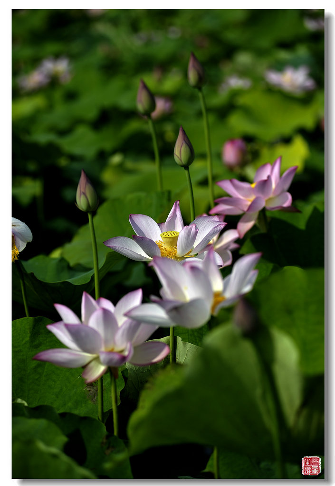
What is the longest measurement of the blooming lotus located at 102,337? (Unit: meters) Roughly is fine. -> 0.2m
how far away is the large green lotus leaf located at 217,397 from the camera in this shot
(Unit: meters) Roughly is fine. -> 1.1m
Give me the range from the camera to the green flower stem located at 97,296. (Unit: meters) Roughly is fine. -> 1.5m
